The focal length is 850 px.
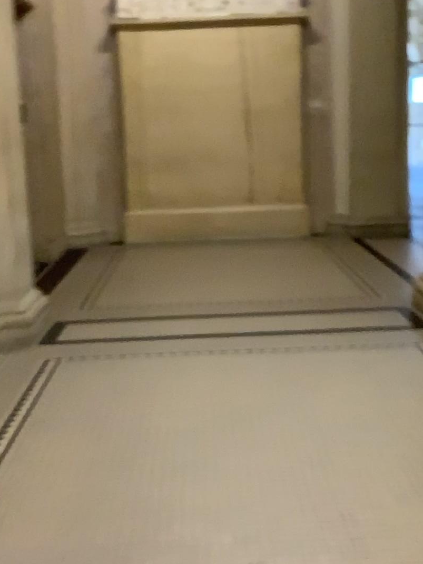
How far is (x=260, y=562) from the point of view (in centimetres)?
281

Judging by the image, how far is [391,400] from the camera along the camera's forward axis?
4313 millimetres

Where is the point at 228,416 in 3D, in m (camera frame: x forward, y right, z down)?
(4.18, 0.08, 0.65)

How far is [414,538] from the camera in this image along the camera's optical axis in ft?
9.57

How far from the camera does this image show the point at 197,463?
3.62m

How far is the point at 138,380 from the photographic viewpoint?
4.77m

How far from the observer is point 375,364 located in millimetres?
4921

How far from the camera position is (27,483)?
11.5 feet

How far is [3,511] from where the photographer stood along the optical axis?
3262 millimetres

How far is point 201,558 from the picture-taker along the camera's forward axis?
2.86 m
